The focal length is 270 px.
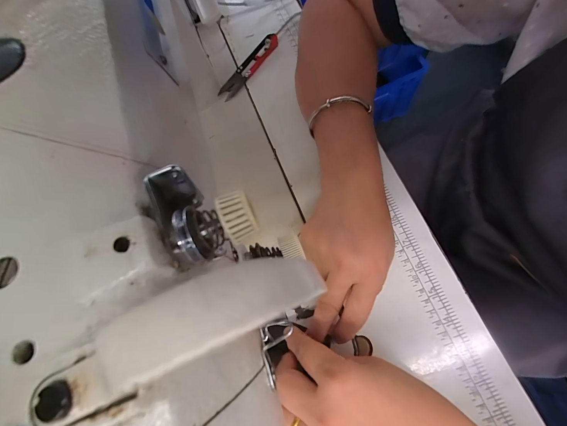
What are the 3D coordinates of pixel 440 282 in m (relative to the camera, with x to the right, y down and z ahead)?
(0.150, 0.067, 0.261)

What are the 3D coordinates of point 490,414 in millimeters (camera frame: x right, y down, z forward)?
(173, 167, 227)

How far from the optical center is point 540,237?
0.878 ft

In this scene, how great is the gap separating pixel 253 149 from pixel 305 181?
0.08 meters

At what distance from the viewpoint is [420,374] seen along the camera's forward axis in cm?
24.2

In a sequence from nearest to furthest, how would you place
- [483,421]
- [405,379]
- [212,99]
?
[405,379] < [483,421] < [212,99]

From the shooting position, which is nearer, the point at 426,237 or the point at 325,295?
the point at 325,295

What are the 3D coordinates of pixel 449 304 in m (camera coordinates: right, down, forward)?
(0.156, 0.085, 0.255)

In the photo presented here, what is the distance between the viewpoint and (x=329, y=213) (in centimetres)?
23.6

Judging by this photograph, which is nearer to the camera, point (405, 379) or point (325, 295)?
point (405, 379)

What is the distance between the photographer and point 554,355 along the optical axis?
0.37m

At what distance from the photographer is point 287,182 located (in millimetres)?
309

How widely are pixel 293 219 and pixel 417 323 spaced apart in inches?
6.11

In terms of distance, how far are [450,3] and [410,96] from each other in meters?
0.69

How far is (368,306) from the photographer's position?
21.8 cm

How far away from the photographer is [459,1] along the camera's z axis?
0.23 metres

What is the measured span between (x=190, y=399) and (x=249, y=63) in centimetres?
37.3

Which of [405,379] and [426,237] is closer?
[405,379]

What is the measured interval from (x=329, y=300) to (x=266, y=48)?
318mm

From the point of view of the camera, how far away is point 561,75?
0.669ft

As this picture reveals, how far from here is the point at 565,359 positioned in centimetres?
36.9

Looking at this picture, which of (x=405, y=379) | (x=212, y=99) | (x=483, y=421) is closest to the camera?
(x=405, y=379)

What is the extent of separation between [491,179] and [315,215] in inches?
10.04
